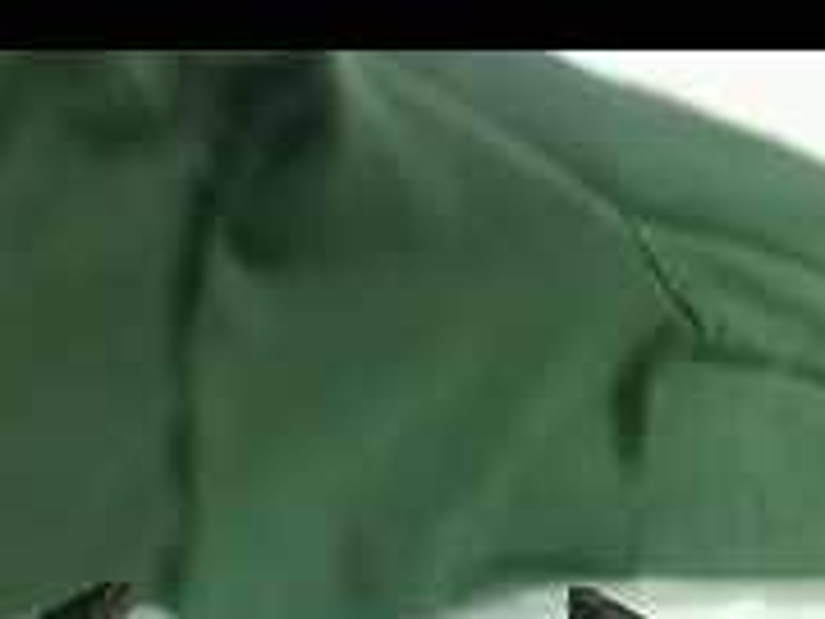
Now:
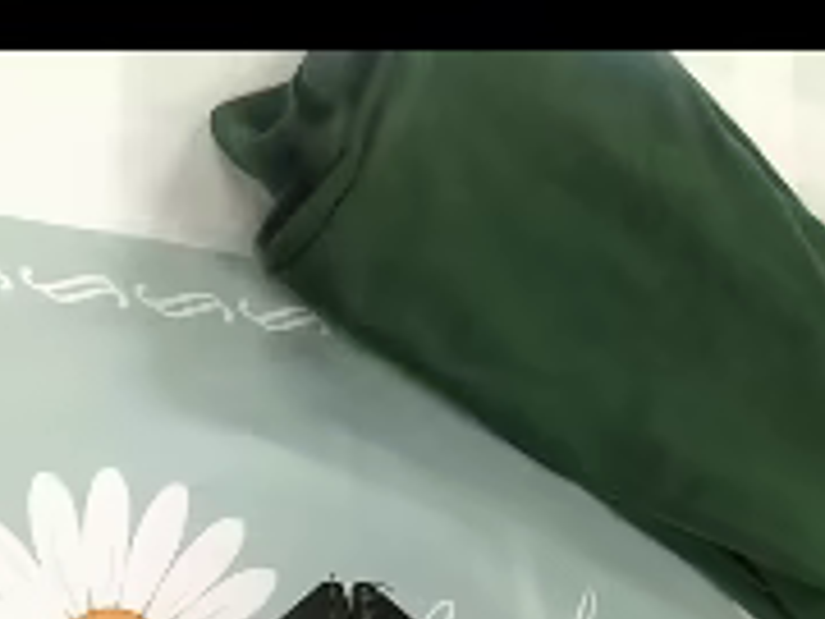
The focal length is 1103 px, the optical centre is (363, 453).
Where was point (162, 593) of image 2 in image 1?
out of view
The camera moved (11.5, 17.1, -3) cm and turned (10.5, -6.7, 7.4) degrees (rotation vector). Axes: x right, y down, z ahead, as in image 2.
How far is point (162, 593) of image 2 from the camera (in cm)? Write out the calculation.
Match in image 1: out of view, so can't triangulate
Depth by eye ~ 33.0 cm
